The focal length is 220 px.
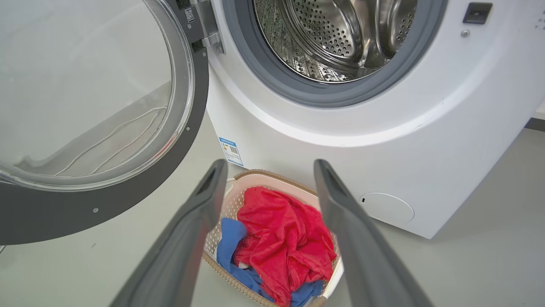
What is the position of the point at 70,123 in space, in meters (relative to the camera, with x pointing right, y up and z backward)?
(-0.309, 0.045, -0.316)

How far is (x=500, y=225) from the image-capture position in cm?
52.2

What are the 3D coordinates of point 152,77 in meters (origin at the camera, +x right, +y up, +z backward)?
(-0.213, 0.134, -0.376)

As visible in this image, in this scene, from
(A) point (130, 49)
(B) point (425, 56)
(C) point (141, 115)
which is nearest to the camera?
(B) point (425, 56)

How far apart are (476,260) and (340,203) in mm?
621

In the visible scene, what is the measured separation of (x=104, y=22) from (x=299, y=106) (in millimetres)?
347

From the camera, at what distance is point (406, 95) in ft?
1.091

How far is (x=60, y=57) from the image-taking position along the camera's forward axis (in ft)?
0.926

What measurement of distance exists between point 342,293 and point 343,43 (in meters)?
0.678

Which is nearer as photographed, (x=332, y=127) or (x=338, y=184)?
(x=338, y=184)

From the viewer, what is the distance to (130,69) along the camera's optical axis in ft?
1.146

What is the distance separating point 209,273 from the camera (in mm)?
525

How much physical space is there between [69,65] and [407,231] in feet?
2.440

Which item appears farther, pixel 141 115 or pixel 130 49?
pixel 141 115

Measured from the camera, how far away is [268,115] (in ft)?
1.671

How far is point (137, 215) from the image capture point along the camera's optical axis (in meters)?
0.673

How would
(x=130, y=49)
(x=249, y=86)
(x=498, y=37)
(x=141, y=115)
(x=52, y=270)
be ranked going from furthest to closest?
1. (x=52, y=270)
2. (x=249, y=86)
3. (x=141, y=115)
4. (x=130, y=49)
5. (x=498, y=37)

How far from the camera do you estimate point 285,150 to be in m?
0.541

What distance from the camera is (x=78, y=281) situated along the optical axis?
1.791ft

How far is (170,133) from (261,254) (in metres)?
0.300

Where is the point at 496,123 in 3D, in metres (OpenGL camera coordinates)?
(0.292, 0.039, -0.279)

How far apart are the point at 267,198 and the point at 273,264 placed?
0.145 m

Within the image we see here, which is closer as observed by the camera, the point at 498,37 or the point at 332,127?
the point at 498,37
